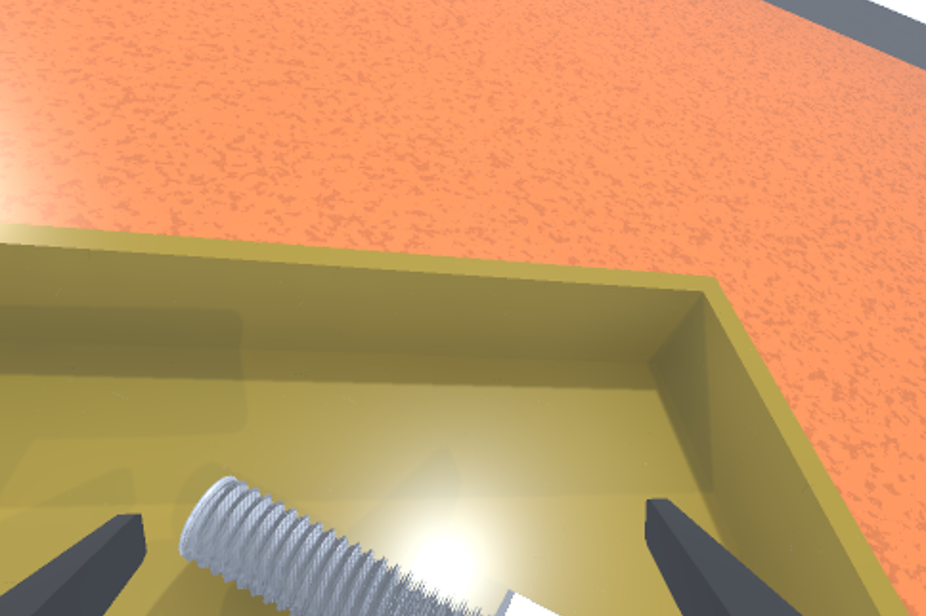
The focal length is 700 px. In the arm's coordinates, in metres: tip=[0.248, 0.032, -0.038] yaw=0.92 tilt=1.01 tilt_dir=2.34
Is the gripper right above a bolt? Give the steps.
Bolt: at (391, 613)
Spot straight below the gripper: (366, 614)
Gap right in the picture ≈ 0.005 m
Gap up in the picture ≈ -0.001 m
Picture right, in the arm's axes = (cos(yaw), sin(yaw)) = (cos(0.92), sin(0.92)) = (0.606, 0.796)
Picture up, in the arm's axes = (-sin(yaw), cos(yaw)) = (-0.796, 0.606)
Move = gap right · picture right + gap up · picture up = 0.005 · (0.606, 0.796) + (-0.001) · (-0.796, 0.606) = (0.004, 0.003) m
Target = tip + move = (0.248, 0.032) + (0.004, 0.003) = (0.252, 0.035) m
Length of the move = √(0.004² + 0.003²) = 0.005 m
Lined up (within 0.02 m)? 0.005 < 0.02, so yes
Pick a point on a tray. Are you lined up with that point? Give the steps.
Tray: at (398, 454)
Spot straight below the gripper: (366, 614)
Gap right in the picture ≈ 0.009 m
Gap up in the picture ≈ 0.053 m
Picture right, in the arm's axes = (cos(yaw), sin(yaw)) = (cos(0.92), sin(0.92)) = (0.606, 0.796)
Picture up, in the arm's axes = (-sin(yaw), cos(yaw)) = (-0.796, 0.606)
Move = gap right · picture right + gap up · picture up = 0.009 · (0.606, 0.796) + 0.053 · (-0.796, 0.606) = (-0.037, 0.039) m
Target = tip + move = (0.248, 0.032) + (-0.037, 0.039) = (0.211, 0.071) m
Length of the move = √((-0.037)² + 0.039²) = 0.054 m
Lined up (within 0.02 m)? 0.054 ≥ 0.02, so no
